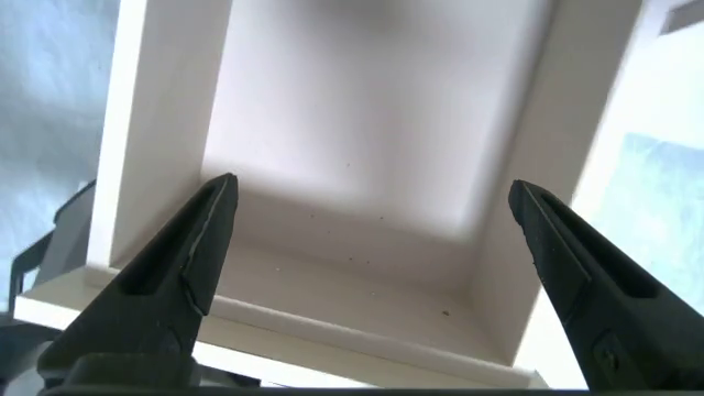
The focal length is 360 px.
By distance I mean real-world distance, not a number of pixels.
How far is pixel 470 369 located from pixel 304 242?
0.216m

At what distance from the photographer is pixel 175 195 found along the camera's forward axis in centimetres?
34.9

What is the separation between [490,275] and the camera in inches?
14.14

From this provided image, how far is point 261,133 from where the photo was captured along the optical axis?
1.320 ft

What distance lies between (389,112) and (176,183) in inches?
9.13

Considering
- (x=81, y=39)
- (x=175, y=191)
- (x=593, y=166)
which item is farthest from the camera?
(x=81, y=39)

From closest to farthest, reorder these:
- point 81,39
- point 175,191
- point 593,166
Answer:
point 593,166
point 175,191
point 81,39

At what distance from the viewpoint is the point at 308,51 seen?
0.389 m

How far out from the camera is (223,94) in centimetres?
38.8

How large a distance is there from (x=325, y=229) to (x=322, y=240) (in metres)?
0.013

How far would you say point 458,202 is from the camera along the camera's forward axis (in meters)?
0.414

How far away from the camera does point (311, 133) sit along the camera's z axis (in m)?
0.407

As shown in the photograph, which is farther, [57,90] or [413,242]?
[57,90]

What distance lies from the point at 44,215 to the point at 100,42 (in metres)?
0.420

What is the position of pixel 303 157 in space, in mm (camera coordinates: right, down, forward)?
(-54, -43, 410)

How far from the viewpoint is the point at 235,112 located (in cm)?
39.4

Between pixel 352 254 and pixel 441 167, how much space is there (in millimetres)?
142

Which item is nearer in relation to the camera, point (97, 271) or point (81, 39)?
point (97, 271)

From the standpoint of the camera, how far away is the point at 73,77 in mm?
760

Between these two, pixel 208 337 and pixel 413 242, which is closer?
pixel 208 337

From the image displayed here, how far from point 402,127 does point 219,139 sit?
0.663 ft

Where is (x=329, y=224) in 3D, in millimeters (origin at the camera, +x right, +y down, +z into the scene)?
(-24, 33, 414)

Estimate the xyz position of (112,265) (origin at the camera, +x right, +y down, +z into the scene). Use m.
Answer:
(-0.180, 0.053, 0.271)
